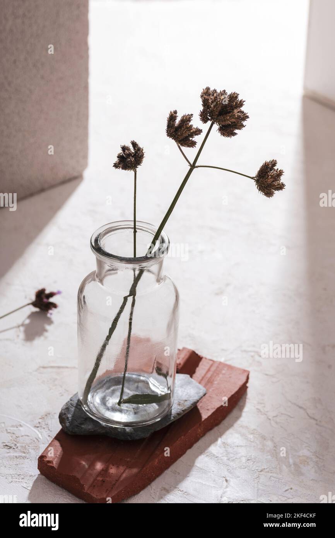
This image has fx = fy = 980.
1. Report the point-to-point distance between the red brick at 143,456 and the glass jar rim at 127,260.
16.4 centimetres
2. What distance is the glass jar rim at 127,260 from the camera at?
66.5 centimetres
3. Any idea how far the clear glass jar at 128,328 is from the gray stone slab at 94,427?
8.9 centimetres
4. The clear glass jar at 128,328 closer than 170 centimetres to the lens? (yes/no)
yes
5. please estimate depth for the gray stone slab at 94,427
74.1 centimetres
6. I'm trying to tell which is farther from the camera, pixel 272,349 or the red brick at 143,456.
pixel 272,349
